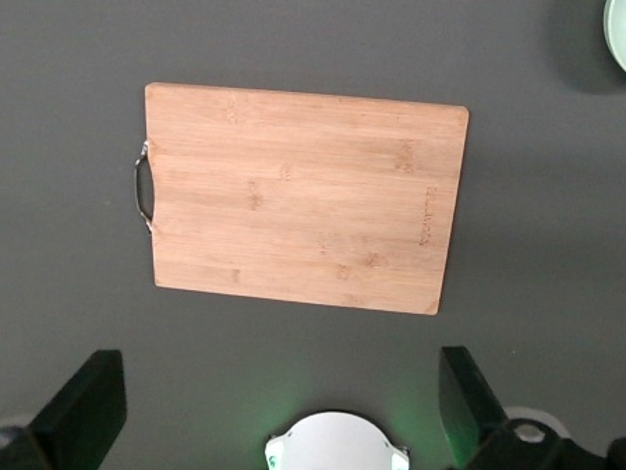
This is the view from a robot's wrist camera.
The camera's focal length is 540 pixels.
the wooden cutting board seen at (293, 197) fingertip range	0.42 m
